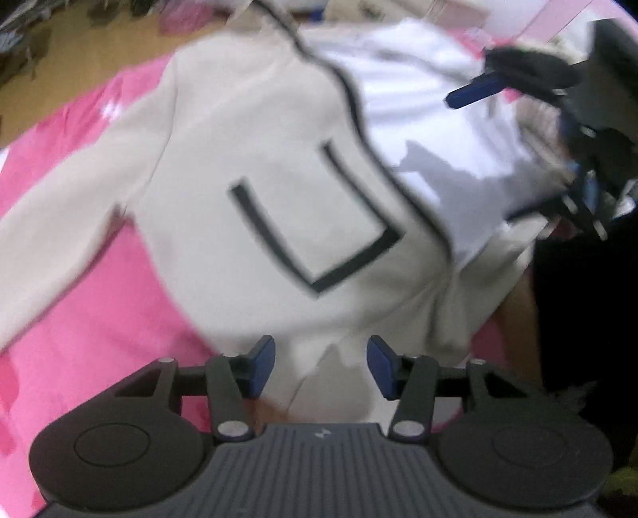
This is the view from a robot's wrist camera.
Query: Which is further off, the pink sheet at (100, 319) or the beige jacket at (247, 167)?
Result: The beige jacket.
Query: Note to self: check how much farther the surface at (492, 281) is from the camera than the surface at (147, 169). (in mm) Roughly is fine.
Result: 57mm.
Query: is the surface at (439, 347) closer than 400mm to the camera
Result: Yes.
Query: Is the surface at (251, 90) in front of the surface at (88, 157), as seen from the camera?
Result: No.
